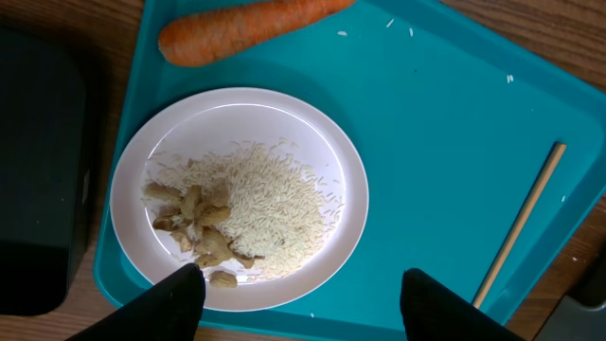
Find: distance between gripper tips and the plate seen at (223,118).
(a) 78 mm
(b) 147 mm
b
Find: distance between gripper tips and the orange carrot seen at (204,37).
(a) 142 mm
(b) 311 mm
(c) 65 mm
a
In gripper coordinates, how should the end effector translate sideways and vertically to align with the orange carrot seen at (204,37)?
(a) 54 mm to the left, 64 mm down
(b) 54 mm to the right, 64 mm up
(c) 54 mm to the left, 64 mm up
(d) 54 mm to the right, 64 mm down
c
